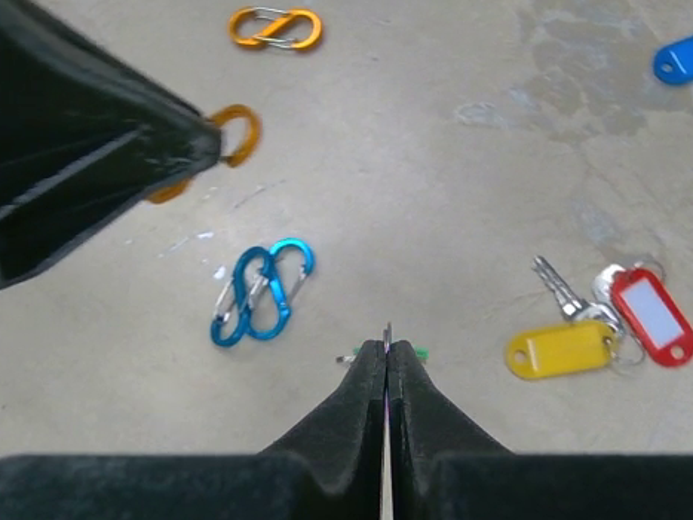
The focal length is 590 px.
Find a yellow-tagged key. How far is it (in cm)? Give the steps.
Position in the image: (575, 348)
Endpoints: (506, 360), (613, 341)
Span in the image = sqrt((613 - 506)^2 + (360 - 341)^2) = 109 px
Real span: about 4.9 cm
Distance = focal length * real span / span in the image = 590 * 4.9 / 109 = 26.5 cm
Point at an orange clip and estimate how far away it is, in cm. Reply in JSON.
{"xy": [281, 21], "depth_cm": 30.9}
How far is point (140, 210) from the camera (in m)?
0.30
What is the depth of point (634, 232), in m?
0.28
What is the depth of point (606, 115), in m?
0.29
